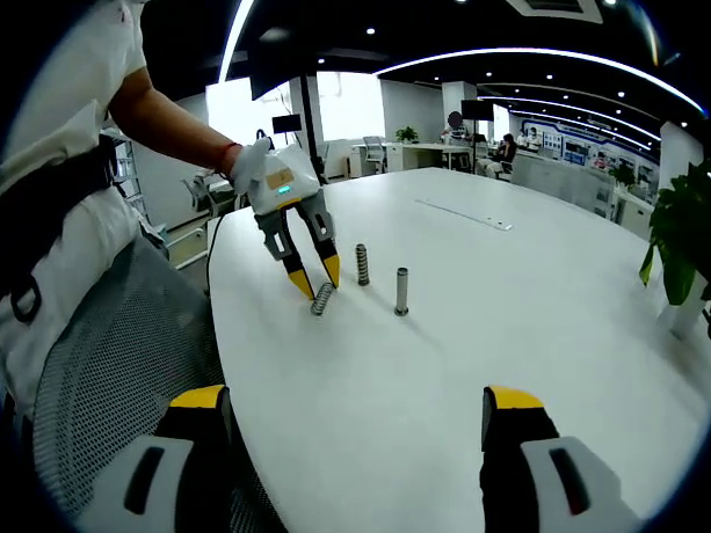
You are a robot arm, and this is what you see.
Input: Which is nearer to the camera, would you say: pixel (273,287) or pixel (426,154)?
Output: pixel (273,287)
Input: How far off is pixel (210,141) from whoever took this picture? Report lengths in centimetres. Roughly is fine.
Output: about 26cm
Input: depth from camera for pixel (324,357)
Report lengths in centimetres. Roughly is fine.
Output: about 24cm
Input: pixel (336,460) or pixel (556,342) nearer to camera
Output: pixel (336,460)
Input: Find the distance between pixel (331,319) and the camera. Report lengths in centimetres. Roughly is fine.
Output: about 29cm
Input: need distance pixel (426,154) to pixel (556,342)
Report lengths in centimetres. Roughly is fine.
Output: about 437cm
